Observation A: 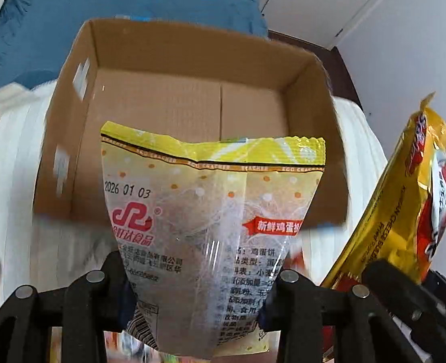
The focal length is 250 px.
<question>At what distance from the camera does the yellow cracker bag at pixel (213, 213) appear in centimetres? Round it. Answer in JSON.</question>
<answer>{"estimate_cm": 8}</answer>
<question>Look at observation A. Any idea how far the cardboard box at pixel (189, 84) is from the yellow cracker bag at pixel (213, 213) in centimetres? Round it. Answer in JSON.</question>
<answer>{"estimate_cm": 33}</answer>
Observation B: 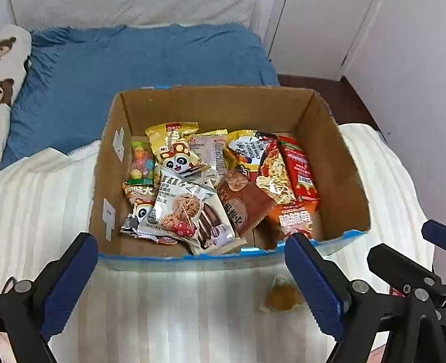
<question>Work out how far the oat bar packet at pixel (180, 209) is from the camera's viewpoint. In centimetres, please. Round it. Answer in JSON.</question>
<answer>{"estimate_cm": 31}</answer>
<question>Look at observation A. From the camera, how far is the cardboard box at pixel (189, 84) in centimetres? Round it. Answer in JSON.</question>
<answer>{"estimate_cm": 36}</answer>
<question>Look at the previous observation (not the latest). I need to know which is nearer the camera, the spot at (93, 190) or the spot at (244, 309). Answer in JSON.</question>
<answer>{"estimate": "spot at (244, 309)"}</answer>
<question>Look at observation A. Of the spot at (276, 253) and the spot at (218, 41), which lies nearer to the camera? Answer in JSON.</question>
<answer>{"estimate": "spot at (276, 253)"}</answer>
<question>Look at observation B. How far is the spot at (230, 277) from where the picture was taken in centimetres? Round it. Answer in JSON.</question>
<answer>{"estimate_cm": 34}</answer>
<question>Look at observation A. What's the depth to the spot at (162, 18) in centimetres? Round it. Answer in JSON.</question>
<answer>{"estimate_cm": 81}</answer>
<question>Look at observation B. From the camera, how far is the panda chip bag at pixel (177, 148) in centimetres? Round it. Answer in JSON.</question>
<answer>{"estimate_cm": 36}</answer>
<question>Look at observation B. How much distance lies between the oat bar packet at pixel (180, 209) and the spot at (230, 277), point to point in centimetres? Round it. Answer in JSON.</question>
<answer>{"estimate_cm": 13}</answer>
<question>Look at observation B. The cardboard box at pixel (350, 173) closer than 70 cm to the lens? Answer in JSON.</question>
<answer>{"estimate": true}</answer>
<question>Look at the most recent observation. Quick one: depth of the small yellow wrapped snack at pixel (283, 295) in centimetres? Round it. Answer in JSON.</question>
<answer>{"estimate_cm": 33}</answer>
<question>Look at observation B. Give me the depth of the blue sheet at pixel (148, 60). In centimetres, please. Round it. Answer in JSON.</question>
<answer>{"estimate_cm": 108}</answer>
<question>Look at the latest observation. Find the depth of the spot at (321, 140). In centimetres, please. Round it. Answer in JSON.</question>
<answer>{"estimate_cm": 39}</answer>
